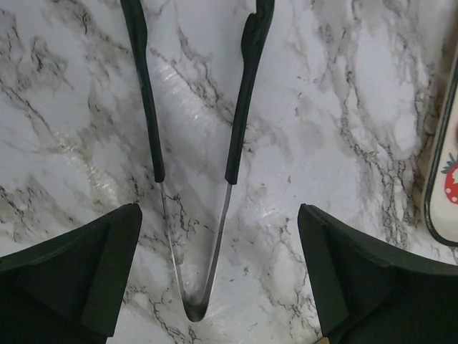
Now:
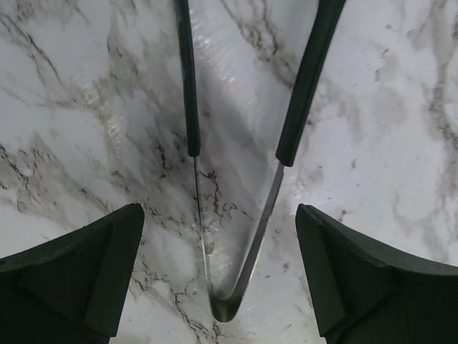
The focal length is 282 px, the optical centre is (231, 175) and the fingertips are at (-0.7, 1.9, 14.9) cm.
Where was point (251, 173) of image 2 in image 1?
[208, 193]
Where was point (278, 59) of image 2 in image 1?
[219, 105]
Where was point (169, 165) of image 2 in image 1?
[141, 192]
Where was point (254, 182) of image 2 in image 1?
[211, 201]
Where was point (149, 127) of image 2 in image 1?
[124, 163]
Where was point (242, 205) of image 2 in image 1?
[204, 220]
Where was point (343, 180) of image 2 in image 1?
[283, 193]
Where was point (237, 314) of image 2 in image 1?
[208, 316]
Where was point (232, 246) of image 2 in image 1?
[198, 256]
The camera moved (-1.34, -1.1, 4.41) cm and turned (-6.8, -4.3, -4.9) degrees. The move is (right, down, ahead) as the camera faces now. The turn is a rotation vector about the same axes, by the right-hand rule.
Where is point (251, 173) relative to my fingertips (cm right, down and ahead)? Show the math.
Same point in image 1: (208, 193)
Lens distortion: small
Corrected for the turn = (208, 193) rotated by (6.8, 4.3, 4.9) degrees = (229, 158)
Disparity in x = 229 − 251 = -22 px
Pixels from centre = 229 − 231 = -2 px
Depth = (focal length × move right − pixels from centre × move ahead) ÷ disparity = (282 × (-1.34) − (-2) × 4.41) ÷ (-22) = (-377.88 − (-8.82)) ÷ (-22) = -369.06 ÷ (-22) = 16.8 cm
Right of the camera = (x − centre x) × depth ÷ focal length = (251 − 231) × 16.8 ÷ 282 = 1.2 cm
Down from the camera = (y − centre y) × depth ÷ focal length = (173 − 175) × 16.8 ÷ 282 = -0.1 cm
Offset = (right, down, depth) − fingertips = (1.2, -0.1, 16.8) − (-0.7, 1.9, 14.9) = (1.9, -2.0, 1.9) cm
Between the fingers? no
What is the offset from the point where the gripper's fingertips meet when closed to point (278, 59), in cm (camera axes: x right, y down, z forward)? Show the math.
Same point in image 1: (219, 105)
Lens distortion: small
Corrected for the turn = (219, 105) rotated by (6.8, 4.3, 4.9) degrees = (248, 68)
Disparity in x = 248 − 278 = -30 px
Pixels from centre = 248 − 231 = 17 px
Depth = (focal length × move right − pixels from centre × move ahead) ÷ disparity = (282 × (-1.34) − 17 × 4.41) ÷ (-30) = (-377.88 − 74.97) ÷ (-30) = -452.85 ÷ (-30) = 15.1 cm
Right of the camera = (x − centre x) × depth ÷ focal length = (278 − 231) × 15.1 ÷ 282 = 2.5 cm
Down from the camera = (y − centre y) × depth ÷ focal length = (59 − 175) × 15.1 ÷ 282 = -6.2 cm
Offset = (right, down, depth) − fingertips = (2.5, -6.2, 15.1) − (-0.7, 1.9, 14.9) = (3.2, -8.1, 0.2) cm
Between the fingers? no
